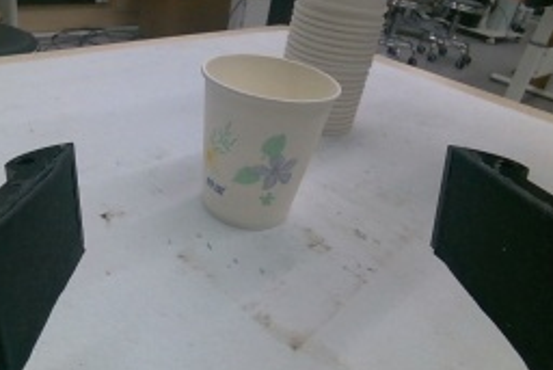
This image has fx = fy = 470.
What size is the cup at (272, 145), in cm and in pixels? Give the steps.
Physical size: about 9.8 cm
Endpoints: (272, 57), (272, 226)
Size in the image = 226 - 57 = 169 px
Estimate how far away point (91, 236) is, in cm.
24.0
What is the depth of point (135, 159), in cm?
31.4
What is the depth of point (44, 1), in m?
2.54
